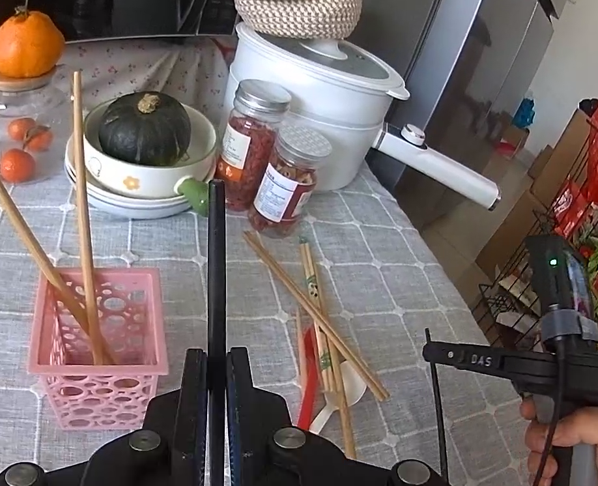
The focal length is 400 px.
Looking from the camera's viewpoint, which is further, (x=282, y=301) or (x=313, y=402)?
(x=282, y=301)

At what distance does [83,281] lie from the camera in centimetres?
21.9

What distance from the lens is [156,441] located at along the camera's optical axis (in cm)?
7.1

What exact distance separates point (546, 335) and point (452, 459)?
0.590ft

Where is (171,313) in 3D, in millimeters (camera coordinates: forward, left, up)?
(342, 113, -64)

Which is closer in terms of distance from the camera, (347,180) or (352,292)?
(352,292)

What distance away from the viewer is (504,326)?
67.9 centimetres

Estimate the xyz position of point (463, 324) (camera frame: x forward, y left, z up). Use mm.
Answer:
(476, -214, -99)

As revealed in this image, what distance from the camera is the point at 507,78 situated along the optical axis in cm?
92.6

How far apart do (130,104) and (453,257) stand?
1162 millimetres

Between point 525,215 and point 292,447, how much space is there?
1239 millimetres

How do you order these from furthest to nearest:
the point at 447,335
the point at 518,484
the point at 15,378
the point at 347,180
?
1. the point at 347,180
2. the point at 447,335
3. the point at 518,484
4. the point at 15,378

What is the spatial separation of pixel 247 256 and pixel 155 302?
0.674ft

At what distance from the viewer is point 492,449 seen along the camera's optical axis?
34.5cm

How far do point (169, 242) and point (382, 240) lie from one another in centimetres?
28.4

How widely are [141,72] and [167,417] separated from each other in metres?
0.658

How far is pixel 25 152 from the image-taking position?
0.403 m

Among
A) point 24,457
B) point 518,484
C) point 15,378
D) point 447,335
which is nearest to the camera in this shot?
point 24,457

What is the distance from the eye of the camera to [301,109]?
1.492ft

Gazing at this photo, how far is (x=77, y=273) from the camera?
0.732 ft

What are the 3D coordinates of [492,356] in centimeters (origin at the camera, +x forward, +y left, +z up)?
(23.8, -13.2, -7.2)

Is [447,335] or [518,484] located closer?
[518,484]

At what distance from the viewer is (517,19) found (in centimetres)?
70.6
